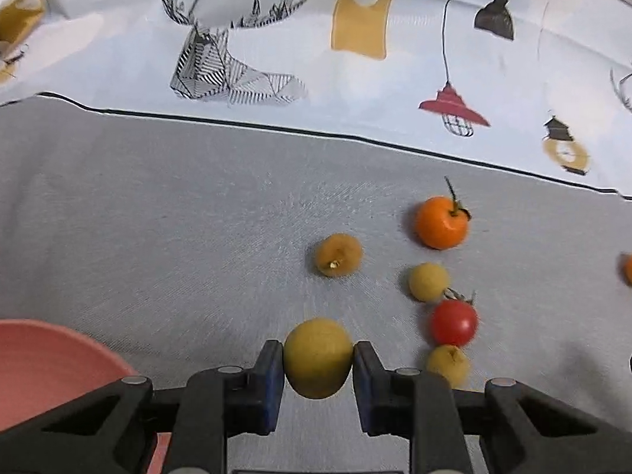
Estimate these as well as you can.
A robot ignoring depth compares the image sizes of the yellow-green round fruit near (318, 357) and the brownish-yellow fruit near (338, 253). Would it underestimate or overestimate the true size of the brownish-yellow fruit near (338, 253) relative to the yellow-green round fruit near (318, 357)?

underestimate

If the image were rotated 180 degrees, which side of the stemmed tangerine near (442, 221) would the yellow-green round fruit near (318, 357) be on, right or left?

right

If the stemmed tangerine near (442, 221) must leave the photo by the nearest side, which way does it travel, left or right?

right

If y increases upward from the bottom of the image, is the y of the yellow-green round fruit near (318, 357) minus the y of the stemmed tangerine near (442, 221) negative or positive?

negative

